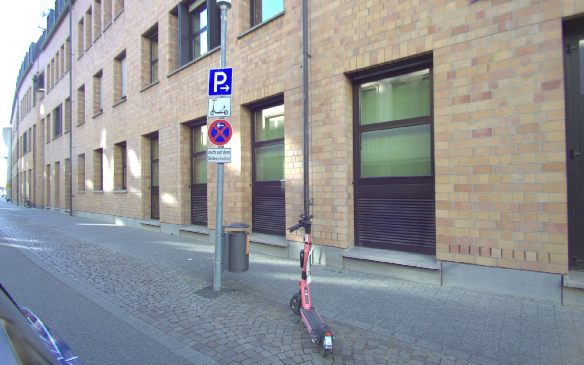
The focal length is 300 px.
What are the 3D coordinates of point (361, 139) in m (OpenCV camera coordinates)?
(1.39, -0.77, 5.71)

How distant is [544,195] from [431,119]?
1.84 m

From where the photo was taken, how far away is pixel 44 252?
7615 millimetres

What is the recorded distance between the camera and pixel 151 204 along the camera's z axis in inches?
464

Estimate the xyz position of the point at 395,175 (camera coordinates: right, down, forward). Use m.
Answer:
(1.87, -0.10, 5.26)

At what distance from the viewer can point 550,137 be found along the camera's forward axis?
12.5 ft

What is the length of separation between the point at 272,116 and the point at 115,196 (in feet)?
31.0

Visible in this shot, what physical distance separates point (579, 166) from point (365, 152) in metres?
3.02

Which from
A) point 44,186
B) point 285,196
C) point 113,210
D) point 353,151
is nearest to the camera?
point 353,151

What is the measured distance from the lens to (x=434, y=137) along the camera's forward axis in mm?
5151

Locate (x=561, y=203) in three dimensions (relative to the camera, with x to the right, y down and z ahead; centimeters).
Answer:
(338, 26, 376)

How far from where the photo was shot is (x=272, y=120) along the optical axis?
298 inches

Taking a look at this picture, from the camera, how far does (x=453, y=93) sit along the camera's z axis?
14.7 feet

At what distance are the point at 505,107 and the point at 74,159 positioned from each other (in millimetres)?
20903

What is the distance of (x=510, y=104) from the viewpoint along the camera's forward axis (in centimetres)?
404

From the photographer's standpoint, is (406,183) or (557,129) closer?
(557,129)

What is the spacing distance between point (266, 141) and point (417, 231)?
397 cm

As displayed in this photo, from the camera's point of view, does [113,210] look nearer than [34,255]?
No

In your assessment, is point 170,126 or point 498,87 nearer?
point 498,87

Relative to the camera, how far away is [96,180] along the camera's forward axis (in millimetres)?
15671

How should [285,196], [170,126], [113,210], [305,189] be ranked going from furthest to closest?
1. [113,210]
2. [170,126]
3. [285,196]
4. [305,189]

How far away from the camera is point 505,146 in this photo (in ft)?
13.4

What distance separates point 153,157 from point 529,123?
11445 millimetres
